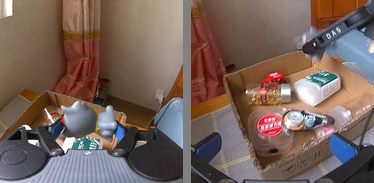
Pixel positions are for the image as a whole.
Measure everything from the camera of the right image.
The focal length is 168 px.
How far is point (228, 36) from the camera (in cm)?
102.5
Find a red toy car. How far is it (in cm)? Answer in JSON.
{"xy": [274, 77], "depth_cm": 40.1}
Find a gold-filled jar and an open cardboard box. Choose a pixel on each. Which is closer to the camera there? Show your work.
Gold-filled jar: pixel (269, 93), depth ≈ 34.6 cm
Open cardboard box: pixel (300, 168), depth ≈ 24.1 cm
Depths: 24.1 < 34.6
Answer: open cardboard box
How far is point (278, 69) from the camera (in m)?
0.430
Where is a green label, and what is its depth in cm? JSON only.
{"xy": [324, 77], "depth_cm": 34.1}
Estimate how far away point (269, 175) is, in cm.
20.6
